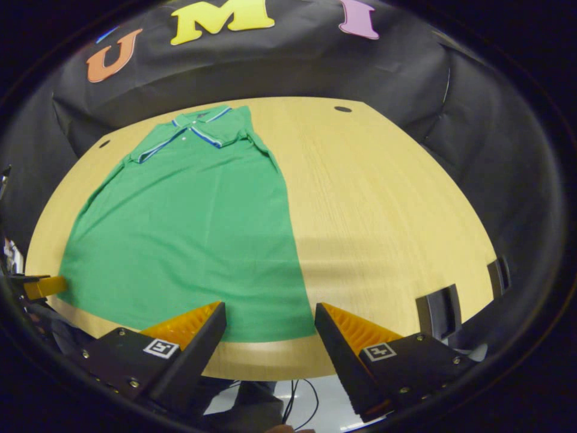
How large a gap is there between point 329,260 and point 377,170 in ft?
0.687

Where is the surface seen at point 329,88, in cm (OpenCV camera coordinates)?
(15.9, -52.9, 54.3)

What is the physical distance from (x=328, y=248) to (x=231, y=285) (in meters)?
0.113

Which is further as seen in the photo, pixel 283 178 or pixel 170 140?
pixel 170 140

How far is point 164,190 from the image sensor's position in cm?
25.2

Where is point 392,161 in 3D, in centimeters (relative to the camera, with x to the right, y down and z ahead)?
(20.4, -12.2, 32.3)

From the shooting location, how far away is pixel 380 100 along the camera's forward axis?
569 mm

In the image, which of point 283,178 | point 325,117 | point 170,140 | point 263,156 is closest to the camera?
point 283,178

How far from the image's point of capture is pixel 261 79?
0.491 meters

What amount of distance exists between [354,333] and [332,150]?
326 millimetres

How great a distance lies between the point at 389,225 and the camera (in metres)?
0.229

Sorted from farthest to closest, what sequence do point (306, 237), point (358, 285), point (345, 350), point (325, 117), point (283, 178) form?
point (325, 117)
point (283, 178)
point (306, 237)
point (358, 285)
point (345, 350)

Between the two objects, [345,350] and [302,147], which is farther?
[302,147]

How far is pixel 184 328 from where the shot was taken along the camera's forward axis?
8.8 centimetres

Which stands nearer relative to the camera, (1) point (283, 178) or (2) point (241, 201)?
(2) point (241, 201)

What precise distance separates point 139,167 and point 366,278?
444mm

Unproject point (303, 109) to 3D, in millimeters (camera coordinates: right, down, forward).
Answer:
(48, -347, 474)

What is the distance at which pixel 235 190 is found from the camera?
25.5 centimetres

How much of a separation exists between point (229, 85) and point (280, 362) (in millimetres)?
783

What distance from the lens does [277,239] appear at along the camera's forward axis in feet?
0.695

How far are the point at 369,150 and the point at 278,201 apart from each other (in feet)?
0.797

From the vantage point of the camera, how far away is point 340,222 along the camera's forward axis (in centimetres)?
22.9

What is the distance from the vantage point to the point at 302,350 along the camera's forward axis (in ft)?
0.448
